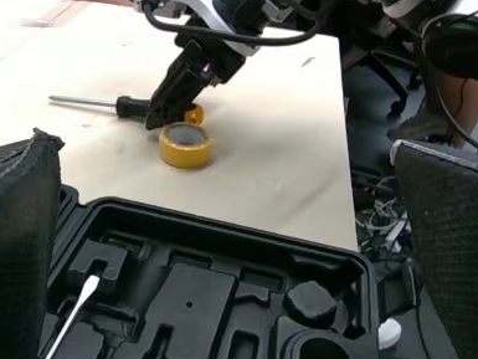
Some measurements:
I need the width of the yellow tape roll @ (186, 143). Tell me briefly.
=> Around 0.045 meters across.
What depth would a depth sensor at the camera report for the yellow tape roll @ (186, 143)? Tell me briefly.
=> Around 0.419 meters.
